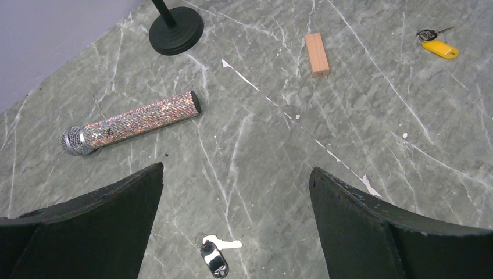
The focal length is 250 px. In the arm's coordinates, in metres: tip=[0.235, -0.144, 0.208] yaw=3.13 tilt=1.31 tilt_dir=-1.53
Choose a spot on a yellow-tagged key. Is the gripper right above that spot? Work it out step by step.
Yellow-tagged key: pixel (427, 35)
Where the gripper would land: (273, 215)
Error right in the picture ≈ 0.243 m
Error up in the picture ≈ 0.256 m
Picture right, in the arm's axes = (cos(yaw), sin(yaw)) = (cos(3.13), sin(3.13)) = (-1.000, 0.012)
Picture up, in the arm's axes = (-sin(yaw), cos(yaw)) = (-0.012, -1.000)
Move = error right × picture right + error up × picture up = 0.243 × (-1.000, 0.012) + 0.256 × (-0.012, -1.000) = (-0.246, -0.253) m
Goal = tip + move = (0.235, -0.144) + (-0.246, -0.253) = (-0.011, -0.397) m
Distance to move = √((-0.246)² + (-0.253)²) = 0.353 m
Lined up (within 0.02 m)? 0.353 ≥ 0.02, so no
